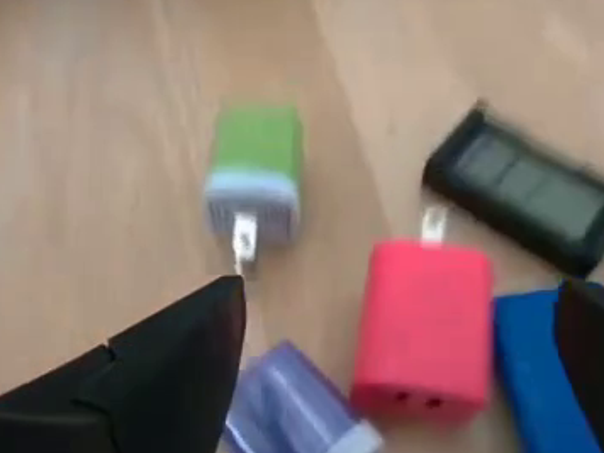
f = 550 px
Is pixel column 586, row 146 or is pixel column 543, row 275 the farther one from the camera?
pixel column 586, row 146
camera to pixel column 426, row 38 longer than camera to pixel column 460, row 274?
yes
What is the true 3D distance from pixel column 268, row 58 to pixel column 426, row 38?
approximately 6.5 centimetres
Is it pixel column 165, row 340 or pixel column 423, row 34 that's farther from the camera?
pixel column 423, row 34
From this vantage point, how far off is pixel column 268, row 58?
approximately 21.7 centimetres
